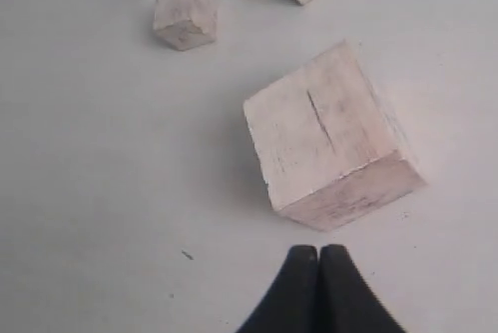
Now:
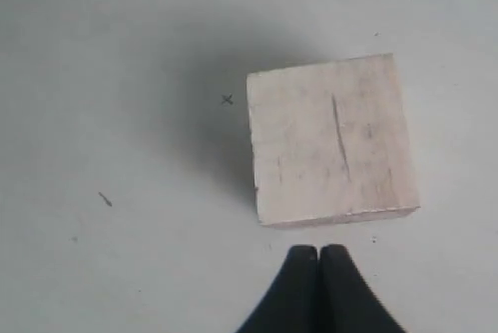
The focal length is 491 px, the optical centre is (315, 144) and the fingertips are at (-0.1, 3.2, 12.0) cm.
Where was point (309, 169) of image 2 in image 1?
[302, 154]
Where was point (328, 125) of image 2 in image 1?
[309, 115]
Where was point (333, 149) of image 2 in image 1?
[317, 131]
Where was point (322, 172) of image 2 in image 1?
[312, 153]
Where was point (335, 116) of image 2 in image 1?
[312, 106]
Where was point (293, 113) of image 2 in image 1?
[281, 117]
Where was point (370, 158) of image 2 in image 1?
[347, 127]
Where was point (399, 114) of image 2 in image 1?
[363, 84]
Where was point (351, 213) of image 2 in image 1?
[343, 176]
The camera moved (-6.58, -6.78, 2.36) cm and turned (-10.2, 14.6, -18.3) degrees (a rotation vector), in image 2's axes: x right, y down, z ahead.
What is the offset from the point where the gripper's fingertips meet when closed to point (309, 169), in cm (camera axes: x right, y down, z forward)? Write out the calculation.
Same point in image 1: (302, 154)
Lens distortion: small
With the camera's turn undone = (302, 154) rotated by (10.2, -14.6, 18.3) degrees = (186, 40)
Parallax in y = 40 − 169 = -129 px
Pixels from centre = 40 − 144 = -104 px
Depth = (focal length × move down − pixels from centre × move ahead) ÷ parallax = (491 × (-6.78) − (-104) × 2.36) ÷ (-129) = (-3328.98 − (-245.44)) ÷ (-129) = -3083.54 ÷ (-129) = 23.9 cm
Right of the camera = (x − centre x) × depth ÷ focal length = (309 − 315) × 23.9 ÷ 491 = -0.3 cm
Down from the camera = (y − centre y) × depth ÷ focal length = (169 − 144) × 23.9 ÷ 491 = 1.2 cm
Offset = (right, down, depth) − fingertips = (-0.3, 1.2, 23.9) − (-0.1, 3.2, 12.0) = (-0.2, -2.0, 11.9) cm
Between the fingers? no
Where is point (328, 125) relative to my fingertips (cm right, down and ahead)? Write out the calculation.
Same point in image 1: (309, 115)
Lens distortion: small
With the camera's turn undone = (309, 115) rotated by (10.2, -14.6, 18.3) degrees = (205, 3)
Parallax in x = 205 − 328 = -123 px
Pixels from centre = 205 − 315 = -110 px
Depth = (focal length × move right − pixels from centre × move ahead) ÷ parallax = (491 × (-6.58) − (-110) × 2.36) ÷ (-123) = (-3230.78 − (-259.6)) ÷ (-123) = -2971.18 ÷ (-123) = 24.2 cm
Right of the camera = (x − centre x) × depth ÷ focal length = (328 − 315) × 24.2 ÷ 491 = 0.6 cm
Down from the camera = (y − centre y) × depth ÷ focal length = (125 − 144) × 24.2 ÷ 491 = -0.9 cm
Offset = (right, down, depth) − fingertips = (0.6, -0.9, 24.2) − (-0.1, 3.2, 12.0) = (0.7, -4.1, 12.2) cm
Between the fingers? no
